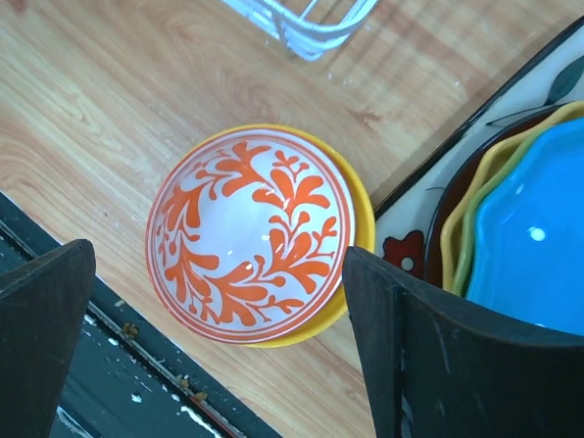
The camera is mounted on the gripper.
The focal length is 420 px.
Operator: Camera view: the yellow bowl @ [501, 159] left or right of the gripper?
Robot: Right for the yellow bowl @ [501, 159].
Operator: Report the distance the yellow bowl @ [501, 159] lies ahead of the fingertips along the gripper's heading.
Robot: Close to 7.9 centimeters.
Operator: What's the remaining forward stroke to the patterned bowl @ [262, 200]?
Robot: That'd be 8.6 centimeters.
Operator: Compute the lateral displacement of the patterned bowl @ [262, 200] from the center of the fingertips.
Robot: About 2.4 centimeters to the right, I think.
